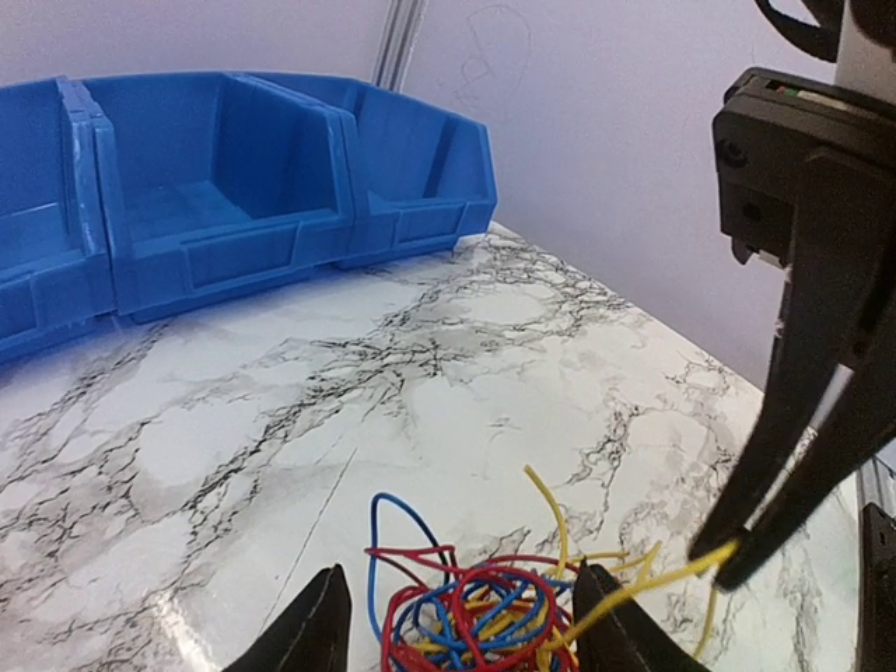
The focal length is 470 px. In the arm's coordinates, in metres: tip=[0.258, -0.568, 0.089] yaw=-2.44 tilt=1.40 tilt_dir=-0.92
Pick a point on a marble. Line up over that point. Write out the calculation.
Marble: at (198, 458)
Where the gripper would land: (412, 655)
Offset right in the image ~ -0.096 m
Offset up in the image ~ 0.074 m
Image right, in the arm's axes = (cos(yaw), sin(yaw)) = (cos(-2.44), sin(-2.44)) = (-0.764, -0.645)
Image up, in the arm's axes = (-sin(yaw), cos(yaw)) = (0.645, -0.764)
Move = offset right * image right + offset up * image up = -0.096 * (-0.764, -0.645) + 0.074 * (0.645, -0.764) = (0.121, 0.005) m
New position = tip + move = (0.258, -0.568) + (0.121, 0.005) = (0.379, -0.563) m
Length of the move = sqrt(0.121**2 + 0.005**2) = 0.121 m
Lined up already (within 0.02 m)? 0.121 >= 0.02, so no
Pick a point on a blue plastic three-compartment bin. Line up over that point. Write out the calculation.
Blue plastic three-compartment bin: at (163, 195)
Where the gripper would land: (412, 655)
Offset right in the image ~ -0.258 m
Offset up in the image ~ 0.324 m
Image right, in the arm's axes = (cos(yaw), sin(yaw)) = (cos(-2.44), sin(-2.44)) = (-0.764, -0.645)
Image up, in the arm's axes = (-sin(yaw), cos(yaw)) = (0.645, -0.764)
Move = offset right * image right + offset up * image up = -0.258 * (-0.764, -0.645) + 0.324 * (0.645, -0.764) = (0.406, -0.081) m
New position = tip + move = (0.258, -0.568) + (0.406, -0.081) = (0.664, -0.649) m
Length of the move = sqrt(0.406**2 + (-0.081)**2) = 0.414 m
Lined up already (within 0.02 m)? 0.414 >= 0.02, so no
